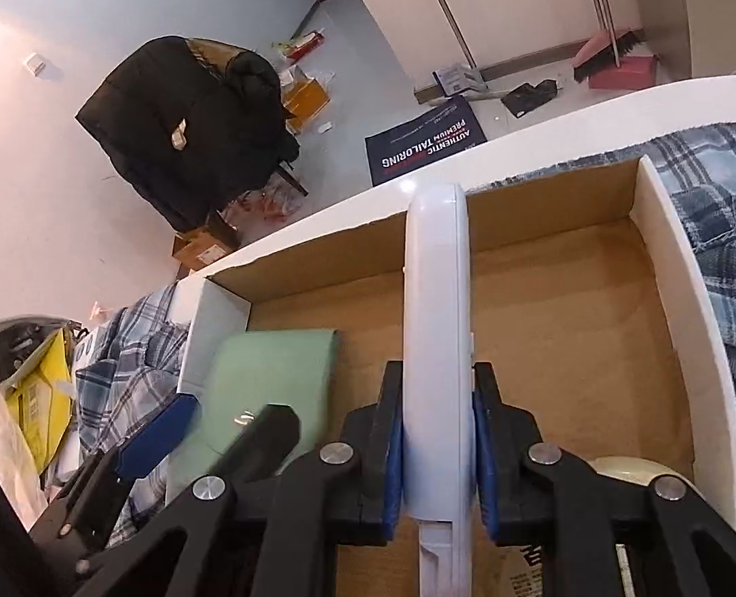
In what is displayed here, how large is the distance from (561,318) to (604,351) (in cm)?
2.4

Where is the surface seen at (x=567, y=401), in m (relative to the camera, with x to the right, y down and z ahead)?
(0.076, 0.042, 0.147)

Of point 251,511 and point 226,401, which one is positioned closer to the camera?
point 251,511

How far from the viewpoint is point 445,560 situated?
7.8 cm

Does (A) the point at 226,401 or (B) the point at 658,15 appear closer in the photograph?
(A) the point at 226,401

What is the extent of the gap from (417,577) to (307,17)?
4102 mm

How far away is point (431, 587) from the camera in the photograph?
78mm

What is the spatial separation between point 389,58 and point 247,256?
203.0 cm

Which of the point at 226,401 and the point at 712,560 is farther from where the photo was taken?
the point at 226,401

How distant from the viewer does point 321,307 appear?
9.13 inches

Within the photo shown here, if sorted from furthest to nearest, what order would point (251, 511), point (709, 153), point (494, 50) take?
point (494, 50)
point (709, 153)
point (251, 511)

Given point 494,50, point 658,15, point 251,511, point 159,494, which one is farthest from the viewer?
point 494,50

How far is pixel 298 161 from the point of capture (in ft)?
6.083

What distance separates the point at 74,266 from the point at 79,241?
0.109 metres

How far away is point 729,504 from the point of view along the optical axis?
0.238ft

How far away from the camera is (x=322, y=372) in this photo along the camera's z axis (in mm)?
199

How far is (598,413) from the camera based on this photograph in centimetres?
13.8

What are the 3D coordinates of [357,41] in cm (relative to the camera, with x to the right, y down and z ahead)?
(-11.8, -162.0, 229.6)

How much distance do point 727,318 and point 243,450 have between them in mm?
186

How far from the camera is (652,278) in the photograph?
144 millimetres

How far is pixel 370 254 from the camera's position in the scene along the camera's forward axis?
20.4 cm

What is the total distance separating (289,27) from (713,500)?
3793 mm

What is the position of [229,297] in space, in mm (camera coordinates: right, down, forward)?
(-86, 1, 249)
